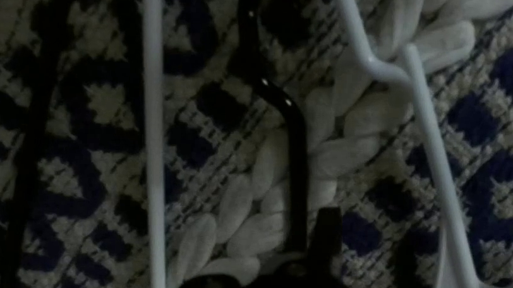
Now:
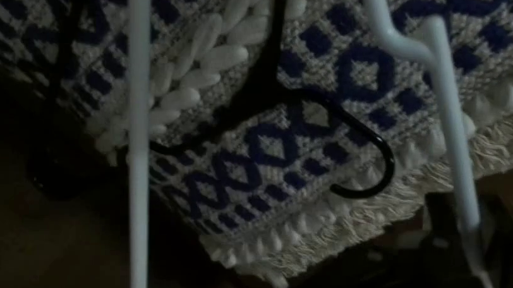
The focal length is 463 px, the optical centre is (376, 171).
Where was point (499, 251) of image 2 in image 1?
on the gripper
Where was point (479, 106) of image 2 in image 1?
out of view
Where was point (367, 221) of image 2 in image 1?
out of view
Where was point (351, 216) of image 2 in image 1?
out of view
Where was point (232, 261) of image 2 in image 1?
out of view
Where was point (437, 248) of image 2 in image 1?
on the gripper
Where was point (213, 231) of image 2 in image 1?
out of view
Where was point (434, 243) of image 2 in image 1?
on the gripper
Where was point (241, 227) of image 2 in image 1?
out of view
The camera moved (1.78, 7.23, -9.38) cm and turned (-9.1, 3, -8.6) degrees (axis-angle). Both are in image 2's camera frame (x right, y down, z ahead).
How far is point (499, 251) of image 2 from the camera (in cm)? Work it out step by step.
In image 1: it moves with the camera, so can't triangulate
Depth by eye ≈ 14.0 cm
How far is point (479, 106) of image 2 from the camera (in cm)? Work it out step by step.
In image 1: out of view, so can't triangulate
Depth by eye ≈ 29.5 cm
